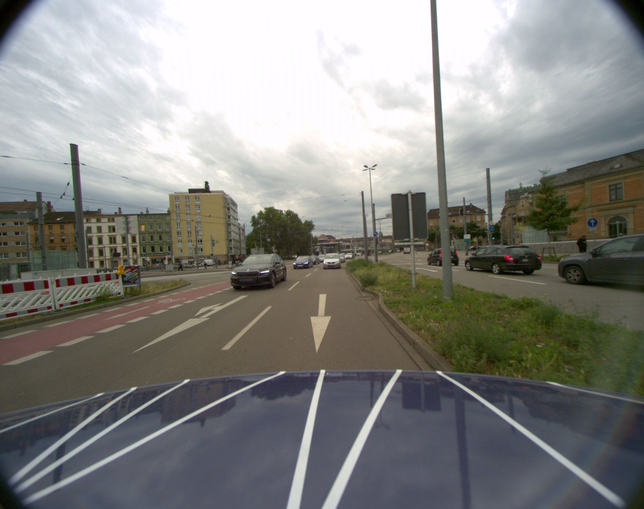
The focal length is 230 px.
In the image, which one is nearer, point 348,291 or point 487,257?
point 348,291

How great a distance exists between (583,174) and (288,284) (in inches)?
2118

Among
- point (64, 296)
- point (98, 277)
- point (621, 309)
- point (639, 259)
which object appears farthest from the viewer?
point (98, 277)

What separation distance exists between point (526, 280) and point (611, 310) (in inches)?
220

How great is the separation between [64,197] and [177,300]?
10.6 m

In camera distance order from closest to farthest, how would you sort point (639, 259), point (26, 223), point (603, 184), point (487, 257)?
point (639, 259) → point (487, 257) → point (603, 184) → point (26, 223)

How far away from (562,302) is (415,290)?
144 inches

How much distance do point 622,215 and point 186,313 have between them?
5445cm

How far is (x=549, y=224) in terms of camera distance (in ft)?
58.9

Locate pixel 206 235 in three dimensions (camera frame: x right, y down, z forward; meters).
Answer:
(-36.88, -6.72, 71.25)

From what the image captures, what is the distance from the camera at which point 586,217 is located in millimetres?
35945

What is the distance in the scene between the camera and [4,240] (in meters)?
63.2

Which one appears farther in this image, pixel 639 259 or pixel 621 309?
pixel 639 259

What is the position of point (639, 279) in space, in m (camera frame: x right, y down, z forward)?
(8.32, 0.59, 5.96)

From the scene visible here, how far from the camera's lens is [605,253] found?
690 cm

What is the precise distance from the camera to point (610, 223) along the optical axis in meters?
37.7

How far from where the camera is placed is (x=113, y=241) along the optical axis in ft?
220

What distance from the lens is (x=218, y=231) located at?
2828 inches

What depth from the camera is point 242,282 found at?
31.7 ft

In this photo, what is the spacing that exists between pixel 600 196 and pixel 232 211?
85.6 metres

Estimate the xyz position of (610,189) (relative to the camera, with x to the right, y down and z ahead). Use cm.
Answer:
(4752, -1112, 3737)

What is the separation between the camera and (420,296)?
7132 millimetres

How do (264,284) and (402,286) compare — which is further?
(264,284)
